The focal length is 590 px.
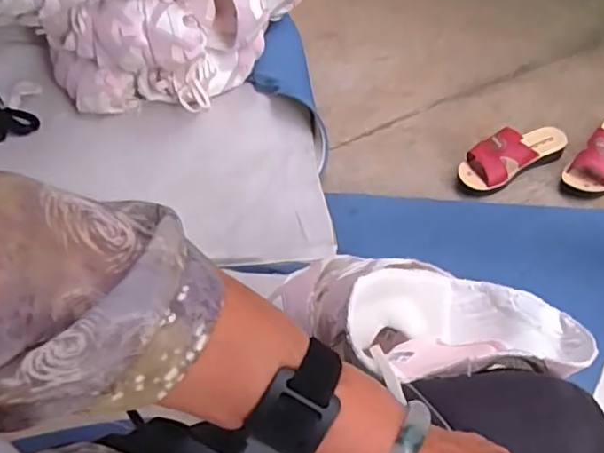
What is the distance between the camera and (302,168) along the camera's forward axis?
1061mm

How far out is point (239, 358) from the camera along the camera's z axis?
289 millimetres

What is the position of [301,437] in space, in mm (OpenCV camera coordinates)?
(1, 101, 286)

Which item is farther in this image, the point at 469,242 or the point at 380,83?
the point at 380,83

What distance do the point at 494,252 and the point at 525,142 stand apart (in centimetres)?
25.3

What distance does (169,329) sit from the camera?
275 millimetres

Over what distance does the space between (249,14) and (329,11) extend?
375 mm

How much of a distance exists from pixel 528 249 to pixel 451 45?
1.902 feet

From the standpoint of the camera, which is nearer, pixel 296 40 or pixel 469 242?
pixel 469 242

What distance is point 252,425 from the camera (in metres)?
0.289

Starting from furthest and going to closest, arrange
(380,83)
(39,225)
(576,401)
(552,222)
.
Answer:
(380,83) → (552,222) → (576,401) → (39,225)

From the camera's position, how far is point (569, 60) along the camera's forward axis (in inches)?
47.65

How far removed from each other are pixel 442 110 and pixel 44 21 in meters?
0.734

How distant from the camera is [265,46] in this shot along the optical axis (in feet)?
4.099

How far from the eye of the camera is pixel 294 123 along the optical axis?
43.87 inches

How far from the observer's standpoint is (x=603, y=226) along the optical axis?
2.778ft

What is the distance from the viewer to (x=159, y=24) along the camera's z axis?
105.6 centimetres

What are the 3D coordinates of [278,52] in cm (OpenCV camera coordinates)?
(-4.6, -36.5, 124.2)

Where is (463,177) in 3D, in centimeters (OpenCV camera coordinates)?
(28.6, -8.7, 100.3)

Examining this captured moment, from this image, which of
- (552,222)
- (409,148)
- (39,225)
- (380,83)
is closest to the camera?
(39,225)

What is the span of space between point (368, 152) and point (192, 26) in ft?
1.283

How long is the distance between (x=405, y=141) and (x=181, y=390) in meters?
0.883
